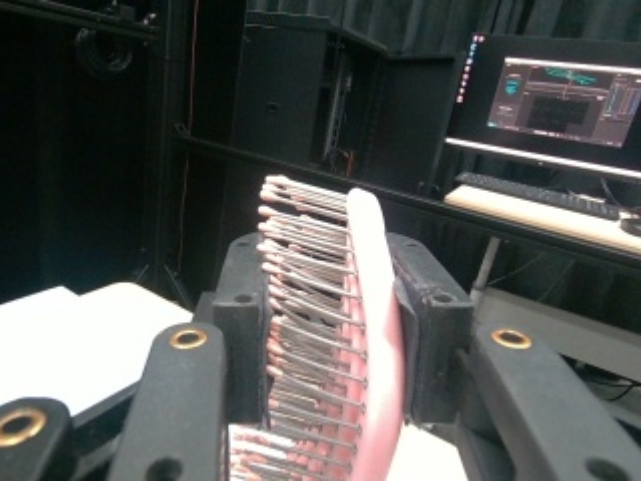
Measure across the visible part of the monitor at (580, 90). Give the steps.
True span ~ 35.7 cm
Endpoints: (575, 170), (584, 40)
Span in the image = sqrt((584 - 575)**2 + (170 - 40)**2) = 130 px
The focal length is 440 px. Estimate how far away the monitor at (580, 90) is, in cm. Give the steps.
Depth = focal length * true span / span in the image = 440 * 35.7 / 130 = 120.8 cm
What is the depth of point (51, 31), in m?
1.073
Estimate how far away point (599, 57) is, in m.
1.189
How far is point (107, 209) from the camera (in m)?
1.354
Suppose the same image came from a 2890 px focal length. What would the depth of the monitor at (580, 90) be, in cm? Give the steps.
Depth = focal length * true span / span in the image = 2890 * 35.7 / 130 = 793.6 cm
